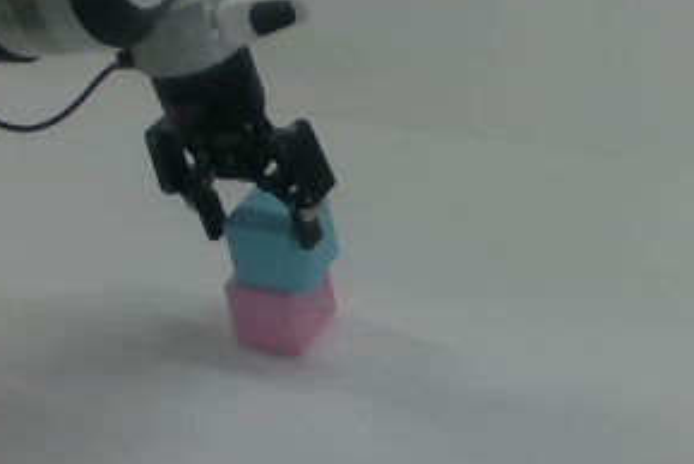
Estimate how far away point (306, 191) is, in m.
1.058
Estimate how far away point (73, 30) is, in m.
0.898
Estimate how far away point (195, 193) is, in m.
1.123
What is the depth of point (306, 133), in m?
1.053
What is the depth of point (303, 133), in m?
1.051
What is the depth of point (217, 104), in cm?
103.2
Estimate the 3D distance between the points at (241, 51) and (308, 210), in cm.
12.8
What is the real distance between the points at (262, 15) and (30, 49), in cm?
16.8
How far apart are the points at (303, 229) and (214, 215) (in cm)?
9.3
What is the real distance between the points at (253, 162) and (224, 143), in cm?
2.6
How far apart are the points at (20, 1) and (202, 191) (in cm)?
27.7
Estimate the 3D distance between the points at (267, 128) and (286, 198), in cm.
5.3
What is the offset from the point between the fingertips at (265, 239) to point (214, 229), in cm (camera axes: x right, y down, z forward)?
-4.1, -0.7, 1.6
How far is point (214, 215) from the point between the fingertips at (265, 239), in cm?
4.7
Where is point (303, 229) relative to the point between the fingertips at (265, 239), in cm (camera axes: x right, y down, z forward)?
3.2, -0.8, -4.2
